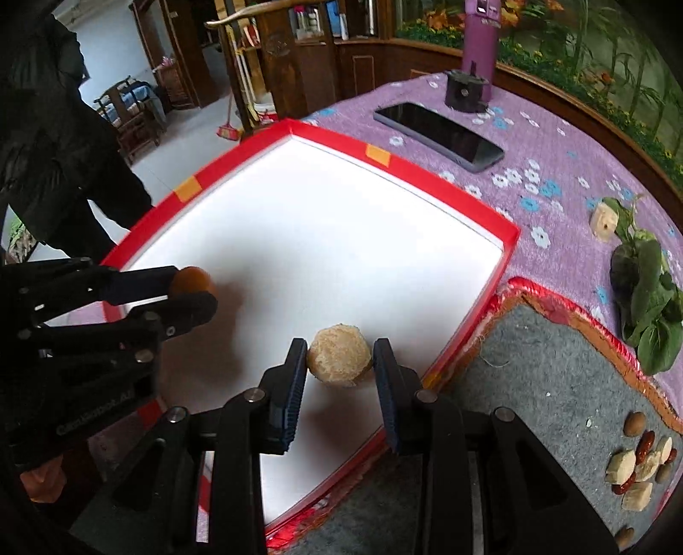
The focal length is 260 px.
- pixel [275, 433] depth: 7 cm.
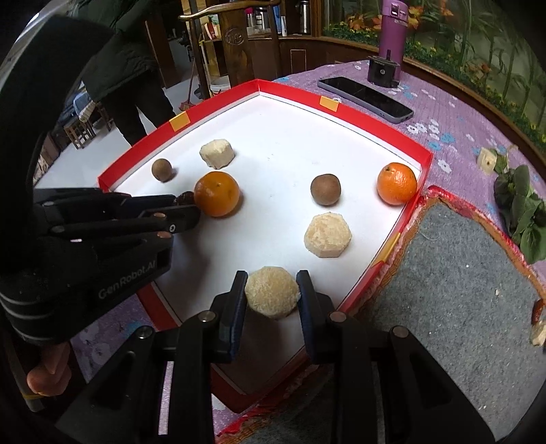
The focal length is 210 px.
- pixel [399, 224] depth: 13 cm.
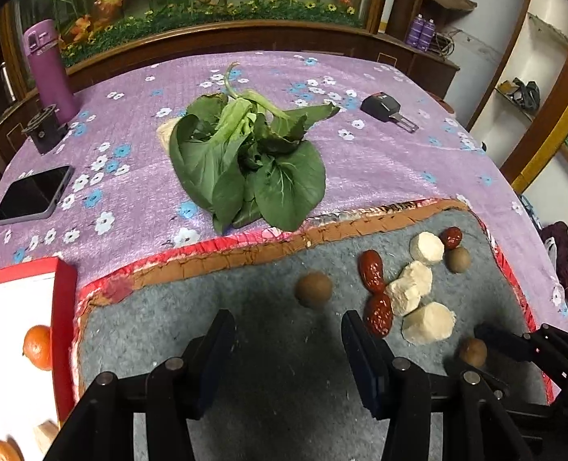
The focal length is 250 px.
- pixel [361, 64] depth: 43 cm.
